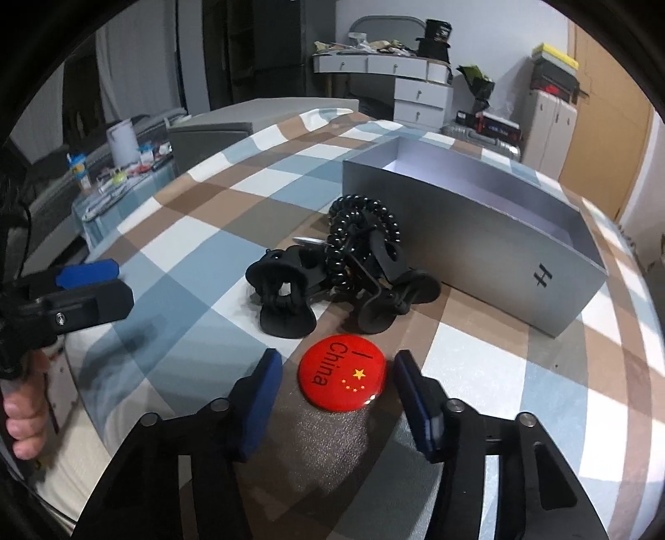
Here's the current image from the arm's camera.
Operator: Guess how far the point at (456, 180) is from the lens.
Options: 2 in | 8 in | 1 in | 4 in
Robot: 8 in
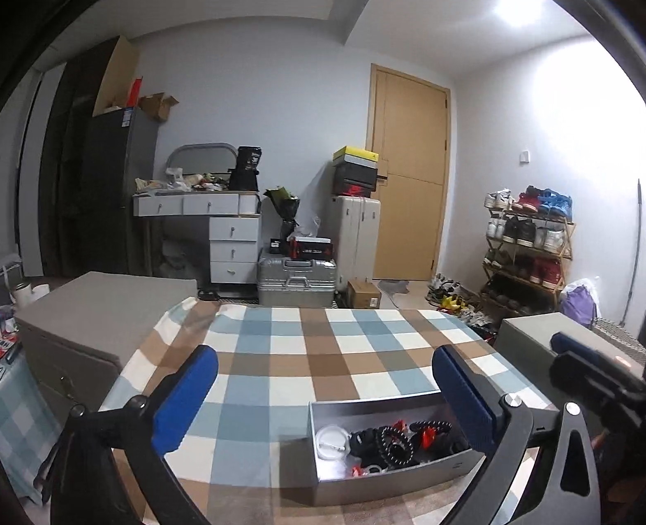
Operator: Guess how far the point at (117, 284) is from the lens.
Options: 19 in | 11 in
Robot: 19 in
